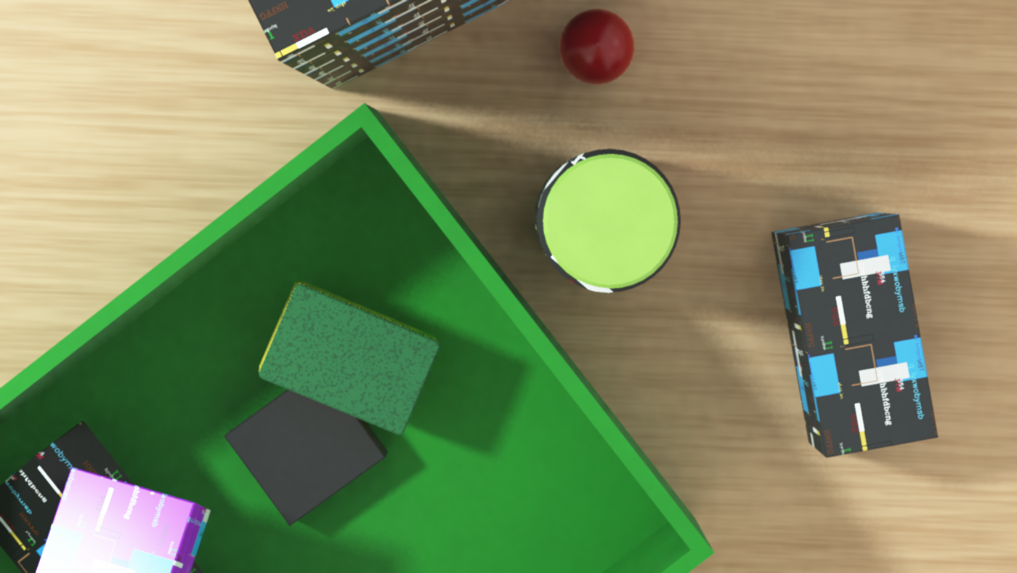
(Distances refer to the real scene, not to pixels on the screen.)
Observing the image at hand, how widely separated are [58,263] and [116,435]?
105 mm

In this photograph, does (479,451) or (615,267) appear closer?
(615,267)

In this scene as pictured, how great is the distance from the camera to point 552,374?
1.296 m

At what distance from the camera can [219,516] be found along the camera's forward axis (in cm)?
130.0

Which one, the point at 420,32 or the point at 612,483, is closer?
the point at 420,32

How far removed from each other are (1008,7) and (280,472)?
1.624ft

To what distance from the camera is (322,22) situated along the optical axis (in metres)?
0.981

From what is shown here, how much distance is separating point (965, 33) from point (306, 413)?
0.436 m

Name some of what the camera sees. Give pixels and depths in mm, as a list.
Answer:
- sponge [349, 357]: 1235 mm

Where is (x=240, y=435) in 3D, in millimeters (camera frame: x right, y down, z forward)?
(-152, 84, 1271)

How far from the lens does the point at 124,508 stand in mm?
1183

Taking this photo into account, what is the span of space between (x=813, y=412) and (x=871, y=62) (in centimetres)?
20.7

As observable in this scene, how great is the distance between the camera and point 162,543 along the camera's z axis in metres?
1.174

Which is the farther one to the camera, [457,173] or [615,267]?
[457,173]

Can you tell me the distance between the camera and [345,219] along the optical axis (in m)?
1.292

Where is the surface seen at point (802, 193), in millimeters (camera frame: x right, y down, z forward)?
(170, -54, 1294)

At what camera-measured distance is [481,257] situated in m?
1.176

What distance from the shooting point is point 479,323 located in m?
1.294
